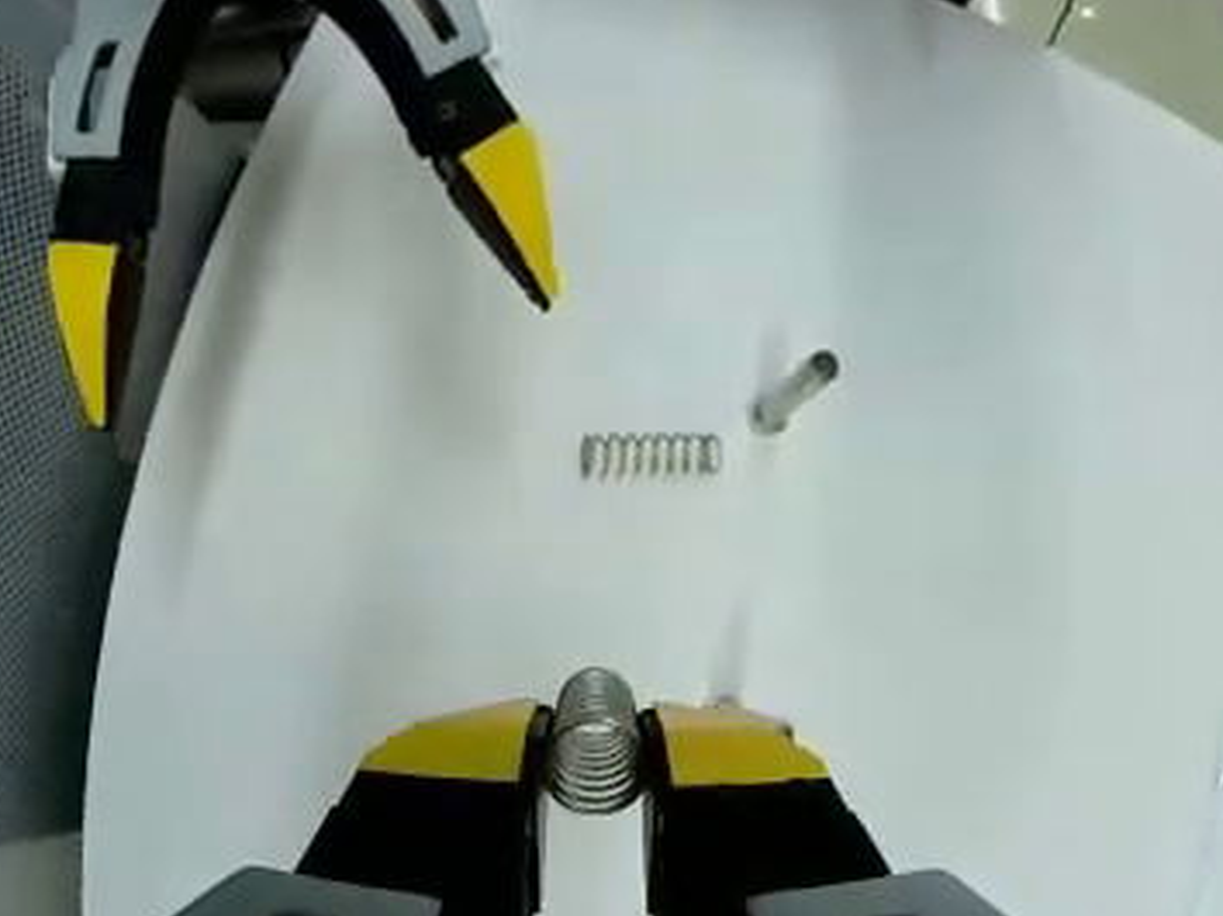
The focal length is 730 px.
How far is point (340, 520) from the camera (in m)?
0.259
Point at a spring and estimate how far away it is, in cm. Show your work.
Position in the image: (609, 454)
Edge pixels: (582, 456), (720, 456)
Apparent size = 720 - 582 = 138 px
True size ≈ 5.4 cm
Depth = focal length · true size / apparent size = 730 · 5.4 / 138 = 28.6 cm
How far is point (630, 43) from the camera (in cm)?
34.9
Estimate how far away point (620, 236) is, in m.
0.310
